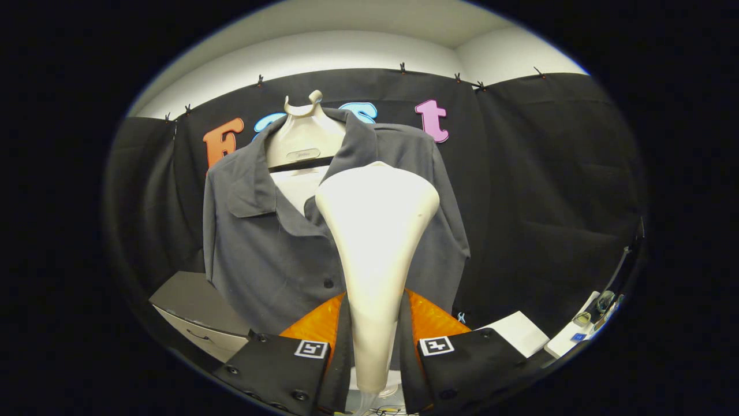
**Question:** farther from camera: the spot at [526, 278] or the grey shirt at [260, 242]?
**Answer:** The spot at [526, 278].

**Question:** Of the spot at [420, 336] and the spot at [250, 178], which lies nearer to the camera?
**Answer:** The spot at [420, 336].

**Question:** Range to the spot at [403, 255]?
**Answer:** Around 12.7 centimetres.

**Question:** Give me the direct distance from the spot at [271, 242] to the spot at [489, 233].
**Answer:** Around 121.1 centimetres.

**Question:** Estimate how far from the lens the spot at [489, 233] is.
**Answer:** Around 105.8 centimetres.

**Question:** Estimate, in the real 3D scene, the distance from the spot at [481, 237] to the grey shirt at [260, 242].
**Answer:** Around 124.6 centimetres.

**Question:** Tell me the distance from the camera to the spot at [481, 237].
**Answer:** Around 111.3 centimetres.

